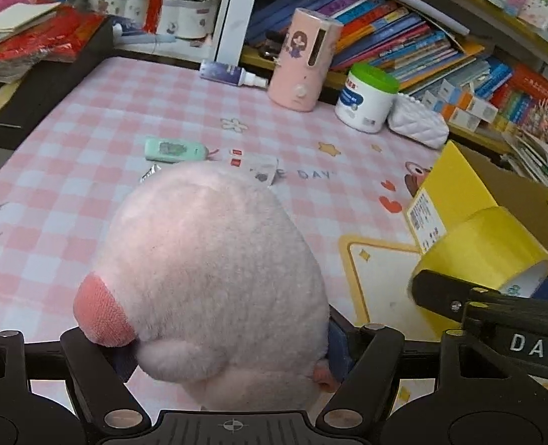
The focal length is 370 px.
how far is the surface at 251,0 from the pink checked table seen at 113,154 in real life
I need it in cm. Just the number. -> 36.4
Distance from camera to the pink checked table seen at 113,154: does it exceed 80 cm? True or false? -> false
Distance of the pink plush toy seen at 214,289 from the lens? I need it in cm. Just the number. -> 9.9
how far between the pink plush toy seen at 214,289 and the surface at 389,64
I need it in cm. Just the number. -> 75.5
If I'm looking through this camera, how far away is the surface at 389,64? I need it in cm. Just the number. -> 71.4
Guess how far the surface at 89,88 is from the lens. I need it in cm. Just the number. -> 47.0
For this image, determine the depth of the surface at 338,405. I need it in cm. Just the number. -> 6.6
